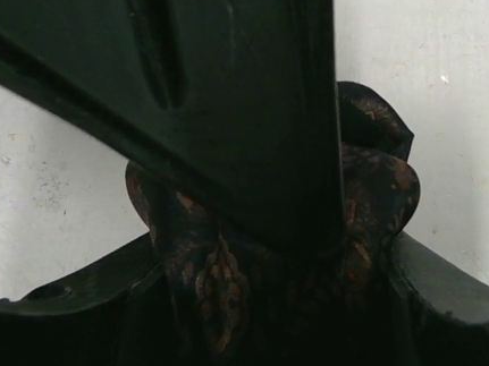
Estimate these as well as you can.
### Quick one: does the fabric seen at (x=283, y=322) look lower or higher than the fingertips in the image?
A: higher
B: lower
B

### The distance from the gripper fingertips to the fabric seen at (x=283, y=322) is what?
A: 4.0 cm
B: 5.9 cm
B

